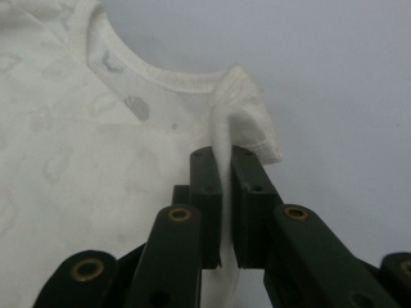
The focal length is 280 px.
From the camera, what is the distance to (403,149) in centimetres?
14.8

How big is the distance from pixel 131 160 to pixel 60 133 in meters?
0.044

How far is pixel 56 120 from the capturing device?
14.7 cm

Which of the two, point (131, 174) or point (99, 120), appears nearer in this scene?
point (131, 174)

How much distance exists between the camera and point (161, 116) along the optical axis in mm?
148

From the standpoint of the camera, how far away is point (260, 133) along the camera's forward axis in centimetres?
11.2

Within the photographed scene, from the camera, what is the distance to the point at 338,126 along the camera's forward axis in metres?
0.155

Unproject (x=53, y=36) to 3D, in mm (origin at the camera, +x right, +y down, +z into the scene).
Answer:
(-94, -73, 168)

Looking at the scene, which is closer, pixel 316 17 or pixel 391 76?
pixel 391 76

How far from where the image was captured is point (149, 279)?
0.166 feet

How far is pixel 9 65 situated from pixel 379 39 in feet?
0.769

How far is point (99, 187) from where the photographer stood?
0.122m

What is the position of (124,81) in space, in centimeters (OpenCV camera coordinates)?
(-4.8, -4.3, 16.5)

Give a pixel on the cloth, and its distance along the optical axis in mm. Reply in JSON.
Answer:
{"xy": [19, 160], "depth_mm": 130}

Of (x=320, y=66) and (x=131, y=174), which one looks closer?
(x=131, y=174)

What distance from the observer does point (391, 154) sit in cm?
14.6

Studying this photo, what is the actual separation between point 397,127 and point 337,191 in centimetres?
5.5
